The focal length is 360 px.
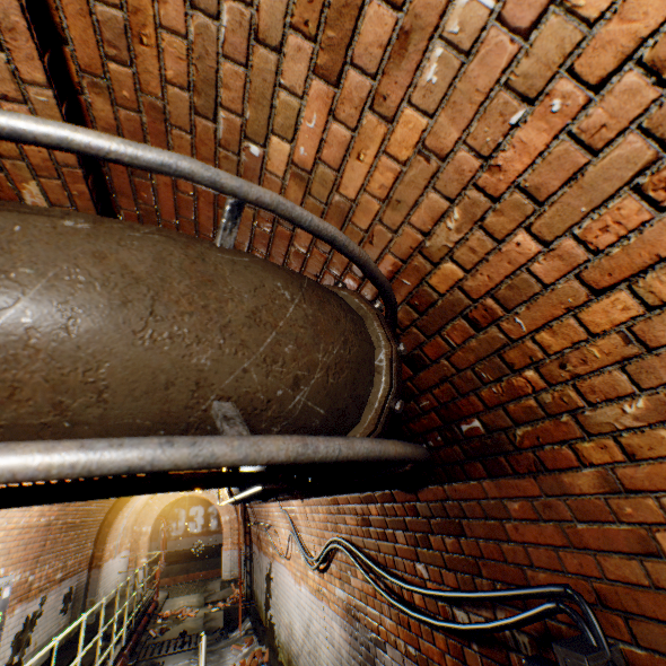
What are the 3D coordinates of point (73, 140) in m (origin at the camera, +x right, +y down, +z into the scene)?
(-0.41, -0.31, 0.57)

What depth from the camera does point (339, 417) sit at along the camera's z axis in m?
0.80

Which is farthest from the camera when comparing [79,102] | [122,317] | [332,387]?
[79,102]

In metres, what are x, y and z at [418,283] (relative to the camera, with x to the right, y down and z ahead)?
(0.33, -0.19, 1.39)

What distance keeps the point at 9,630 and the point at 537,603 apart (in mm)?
8806

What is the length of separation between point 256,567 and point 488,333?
39.1 feet

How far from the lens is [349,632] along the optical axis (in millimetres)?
3656

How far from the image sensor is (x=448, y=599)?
6.88ft

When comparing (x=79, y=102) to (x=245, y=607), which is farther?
(x=245, y=607)

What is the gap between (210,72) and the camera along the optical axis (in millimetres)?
1121

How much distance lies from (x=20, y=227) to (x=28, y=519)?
26.4ft

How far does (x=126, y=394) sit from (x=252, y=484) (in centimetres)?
66

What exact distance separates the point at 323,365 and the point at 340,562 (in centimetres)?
389

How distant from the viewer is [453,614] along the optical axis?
6.80 ft

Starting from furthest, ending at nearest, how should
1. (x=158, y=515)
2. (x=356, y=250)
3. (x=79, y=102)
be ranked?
(x=158, y=515) → (x=79, y=102) → (x=356, y=250)

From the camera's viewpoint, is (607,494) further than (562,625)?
No

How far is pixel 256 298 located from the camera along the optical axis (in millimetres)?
656

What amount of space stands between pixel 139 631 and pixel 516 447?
44.8 ft

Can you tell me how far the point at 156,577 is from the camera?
14.6 meters

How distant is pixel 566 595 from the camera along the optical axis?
4.39ft

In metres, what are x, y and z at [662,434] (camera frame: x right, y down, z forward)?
(0.89, 0.27, 0.99)

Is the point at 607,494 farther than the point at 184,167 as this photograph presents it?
Yes

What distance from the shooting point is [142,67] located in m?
1.15
